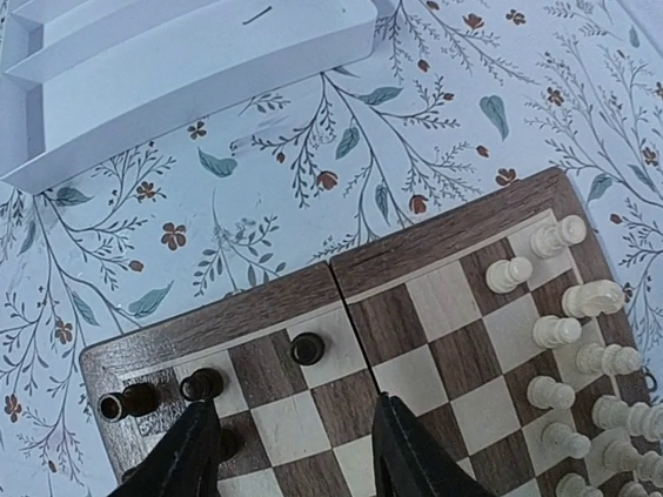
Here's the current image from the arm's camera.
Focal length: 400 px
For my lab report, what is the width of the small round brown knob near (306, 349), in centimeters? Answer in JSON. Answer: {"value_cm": 1.5}
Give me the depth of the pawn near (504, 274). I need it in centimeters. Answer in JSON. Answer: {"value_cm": 16.0}
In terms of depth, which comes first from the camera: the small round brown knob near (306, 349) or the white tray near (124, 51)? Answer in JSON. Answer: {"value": "small round brown knob"}
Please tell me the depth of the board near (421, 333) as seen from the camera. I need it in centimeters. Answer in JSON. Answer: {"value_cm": 17.2}
